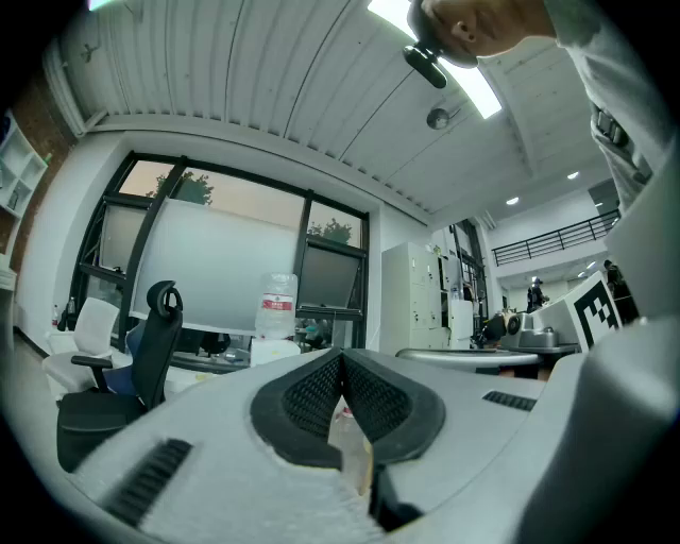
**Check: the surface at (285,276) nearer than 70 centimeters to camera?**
no

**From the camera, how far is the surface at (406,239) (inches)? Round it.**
Estimated at 89 inches.

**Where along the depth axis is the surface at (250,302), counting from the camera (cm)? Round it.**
I'd say 146 centimeters.

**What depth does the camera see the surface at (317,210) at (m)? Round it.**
Roughly 2.04 meters from the viewpoint.

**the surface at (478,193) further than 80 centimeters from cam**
yes

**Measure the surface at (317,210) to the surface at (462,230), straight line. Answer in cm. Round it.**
Close to 533 centimeters.

